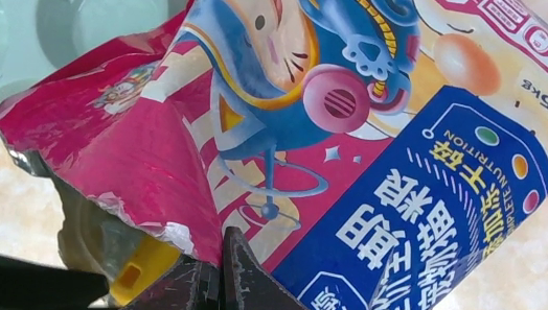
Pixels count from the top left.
Input: If you stretched a string from point x=32, y=44 straight to point x=259, y=308, how long would it be, in cm? Tell me briefly.
Output: 41.0 cm
Input: Tell me the distance from the viewpoint to point x=32, y=44. Use cm. Tell me briefly.
Output: Depth: 40.1 cm.
Input: Camera distance of point x=364, y=278, in cm? Tell me briefly.
Output: Estimated at 17.5 cm.
Input: between point x=343, y=169 and point x=259, y=308 which is further from camera
Answer in a sentence.
Output: It would be point x=343, y=169.
Input: please estimate depth for point x=391, y=151
Use cm. Answer in a sentence.
Output: The depth is 19.3 cm.
Input: What's the camera's distance to point x=367, y=99, in cm? Tell me briefly.
Output: Somewhere near 19.4 cm.
Input: Tell me how far into the scene point x=343, y=252 sits, measured from the camera. Use cm. Answer in a sentence.
Output: I'd say 17.3 cm.
